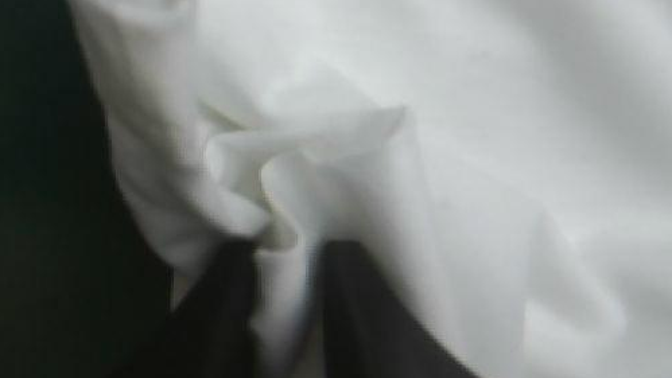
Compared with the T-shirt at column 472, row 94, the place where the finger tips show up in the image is lower.
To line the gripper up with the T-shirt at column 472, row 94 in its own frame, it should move 36 millimeters right and 28 millimeters up.
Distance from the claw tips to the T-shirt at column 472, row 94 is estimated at 53 millimeters.
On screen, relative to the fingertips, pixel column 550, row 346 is lower.
